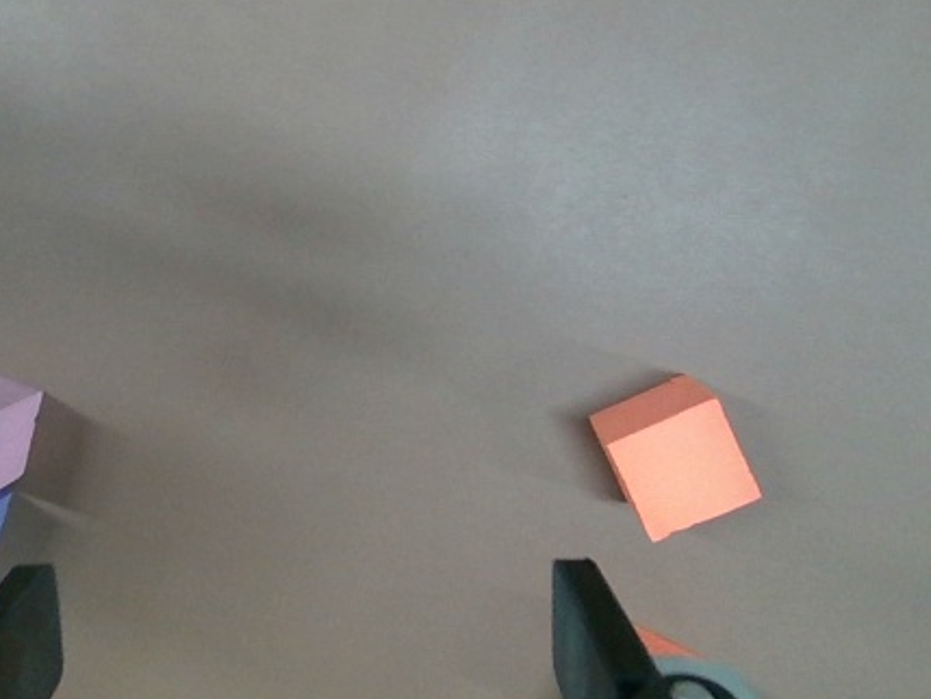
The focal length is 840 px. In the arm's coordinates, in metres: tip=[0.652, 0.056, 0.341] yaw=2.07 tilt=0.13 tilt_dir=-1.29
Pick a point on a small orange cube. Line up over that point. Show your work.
Small orange cube: at (669, 439)
Where the gripper would land: (412, 316)
Offset right in the picture ≈ 0.138 m
Offset up in the picture ≈ -0.057 m
Picture right, in the arm's axes = (cos(yaw), sin(yaw)) = (cos(2.07), sin(2.07)) = (-0.479, 0.878)
Picture up, in the arm's axes = (-sin(yaw), cos(yaw)) = (-0.878, -0.479)
Move = offset right · picture right + offset up · picture up = 0.138 · (-0.479, 0.878) + (-0.057) · (-0.878, -0.479) = (-0.016, 0.148) m
Goal = tip + move = (0.652, 0.056) + (-0.016, 0.148) = (0.636, 0.204) m
Length of the move = √((-0.016)² + 0.148²) = 0.149 m
Lined up before moving (within 0.02 m)? 0.149 ≥ 0.02, so no
